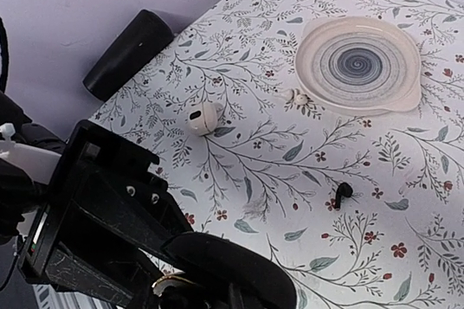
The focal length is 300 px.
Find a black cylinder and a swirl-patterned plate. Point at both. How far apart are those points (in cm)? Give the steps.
Black cylinder: pixel (147, 35), depth ≈ 57.5 cm
Swirl-patterned plate: pixel (357, 64), depth ≈ 35.9 cm
Gap across the image ≈ 33.8 cm
Depth gap = 57.5 − 35.9 = 21.6 cm
Distance = √(gap across the image² + depth gap²) = √(33.8² + 21.6²) = 40.1 cm
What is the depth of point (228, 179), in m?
0.377
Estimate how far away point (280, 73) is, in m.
0.430
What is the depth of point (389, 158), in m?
0.286
